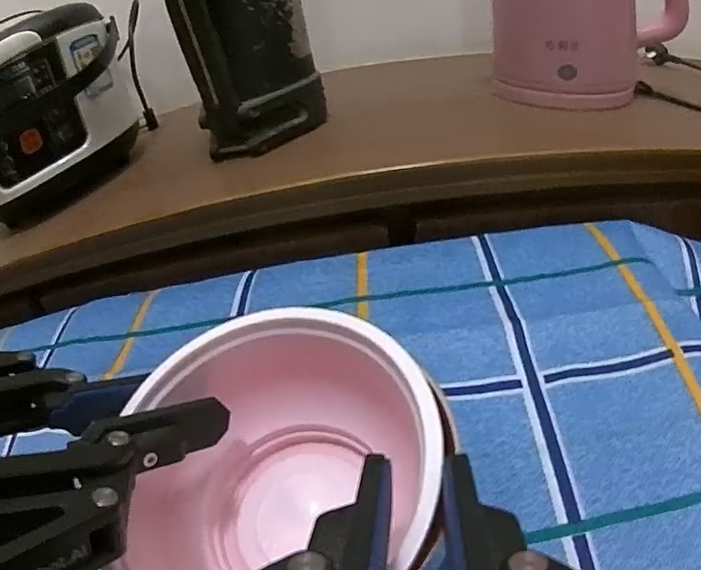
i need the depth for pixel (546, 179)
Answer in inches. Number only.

12.8

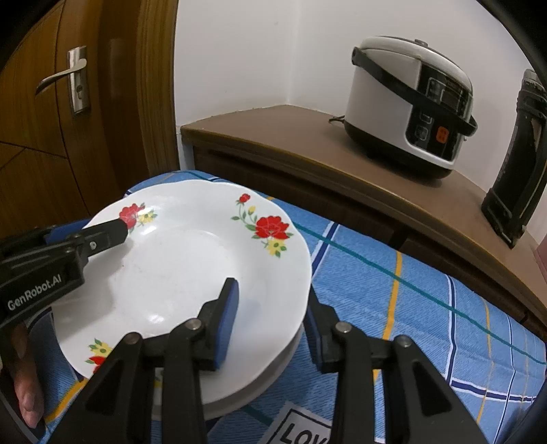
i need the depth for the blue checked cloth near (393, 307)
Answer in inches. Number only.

5.7

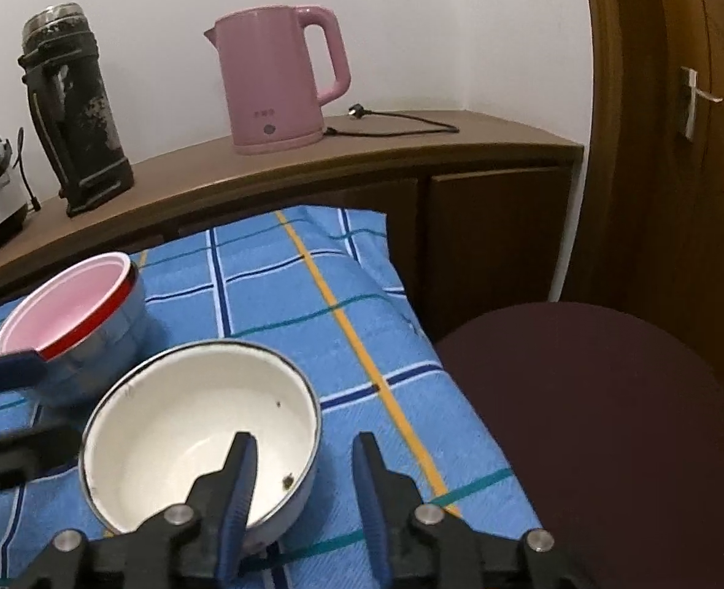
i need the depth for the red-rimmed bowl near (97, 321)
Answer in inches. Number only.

6.6

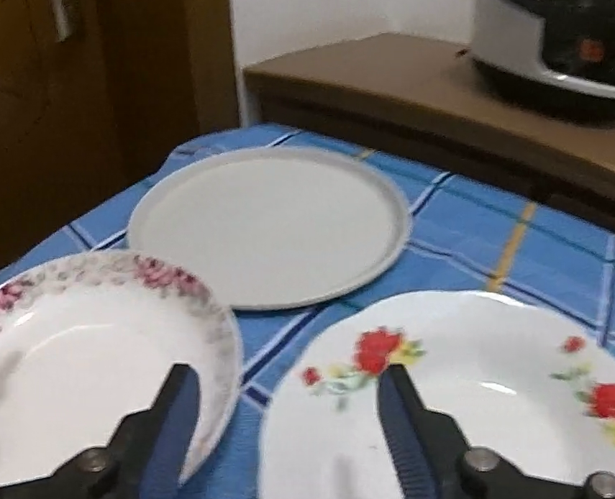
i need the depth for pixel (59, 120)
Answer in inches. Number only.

21.0

